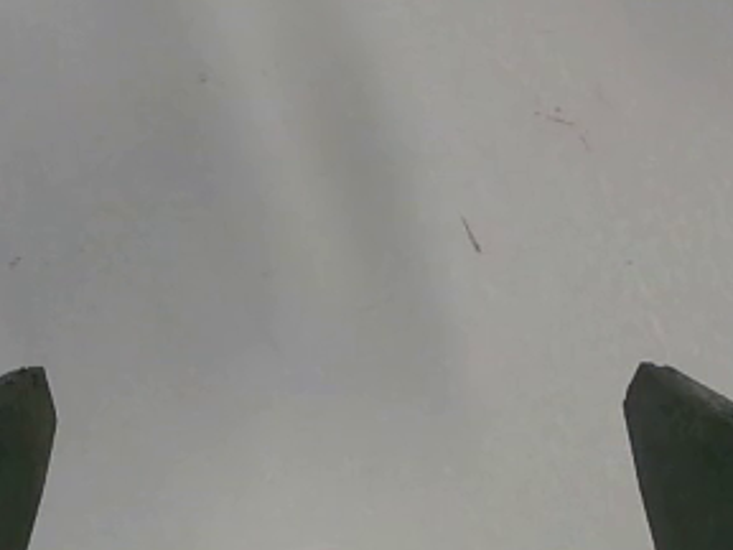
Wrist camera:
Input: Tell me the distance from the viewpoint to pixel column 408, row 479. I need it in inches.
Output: 10.6 in.
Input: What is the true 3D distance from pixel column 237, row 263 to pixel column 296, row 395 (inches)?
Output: 1.5 in.
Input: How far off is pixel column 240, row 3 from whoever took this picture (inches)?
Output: 9.9 in.
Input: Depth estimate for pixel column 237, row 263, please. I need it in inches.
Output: 10.2 in.
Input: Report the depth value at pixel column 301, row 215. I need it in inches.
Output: 10.2 in.
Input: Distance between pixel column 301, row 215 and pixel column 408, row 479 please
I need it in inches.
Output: 3.0 in.
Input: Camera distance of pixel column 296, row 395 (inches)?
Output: 10.4 in.
